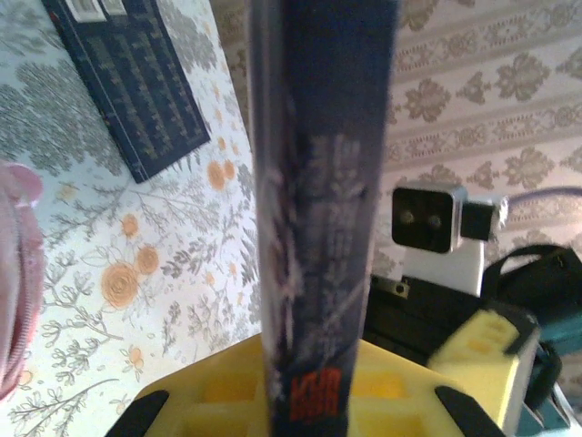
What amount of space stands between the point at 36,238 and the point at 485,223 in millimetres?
256

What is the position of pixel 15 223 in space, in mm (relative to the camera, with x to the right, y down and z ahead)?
(-138, 2, 173)

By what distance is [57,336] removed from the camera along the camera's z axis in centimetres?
25.5

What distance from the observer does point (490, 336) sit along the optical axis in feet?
0.52

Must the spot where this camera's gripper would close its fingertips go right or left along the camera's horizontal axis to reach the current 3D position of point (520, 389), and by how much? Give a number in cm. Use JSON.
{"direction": "right", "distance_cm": 9.9}

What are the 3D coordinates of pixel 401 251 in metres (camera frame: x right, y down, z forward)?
(0.203, 0.062, 0.671)

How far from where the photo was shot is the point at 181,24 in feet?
1.52

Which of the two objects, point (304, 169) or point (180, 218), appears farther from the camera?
point (180, 218)

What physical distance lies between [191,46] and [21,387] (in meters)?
0.43

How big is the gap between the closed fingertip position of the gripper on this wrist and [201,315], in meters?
0.35

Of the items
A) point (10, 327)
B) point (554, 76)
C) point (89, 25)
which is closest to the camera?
point (10, 327)

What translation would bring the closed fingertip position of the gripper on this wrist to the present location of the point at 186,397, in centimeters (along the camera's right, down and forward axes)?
(-2.0, -0.3, -3.2)

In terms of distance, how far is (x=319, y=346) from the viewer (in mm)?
49

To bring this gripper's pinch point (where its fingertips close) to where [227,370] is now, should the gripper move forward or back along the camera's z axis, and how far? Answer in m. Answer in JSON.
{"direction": "back", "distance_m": 0.023}

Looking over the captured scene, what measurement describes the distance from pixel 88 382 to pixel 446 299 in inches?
10.62

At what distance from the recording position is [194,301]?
15.97 inches

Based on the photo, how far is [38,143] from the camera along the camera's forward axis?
26.3 cm

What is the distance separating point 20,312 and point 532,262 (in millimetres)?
323

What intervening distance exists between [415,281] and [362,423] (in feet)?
0.60

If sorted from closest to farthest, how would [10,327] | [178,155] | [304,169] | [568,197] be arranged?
[304,169]
[10,327]
[178,155]
[568,197]

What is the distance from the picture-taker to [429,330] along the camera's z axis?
0.708 ft

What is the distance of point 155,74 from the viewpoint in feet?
1.22

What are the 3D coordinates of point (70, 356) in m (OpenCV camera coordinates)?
(-0.167, 0.102, 0.261)

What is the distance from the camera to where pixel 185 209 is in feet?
1.36

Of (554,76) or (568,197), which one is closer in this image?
(554,76)

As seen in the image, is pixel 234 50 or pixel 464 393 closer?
pixel 464 393

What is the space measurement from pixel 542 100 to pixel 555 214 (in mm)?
186
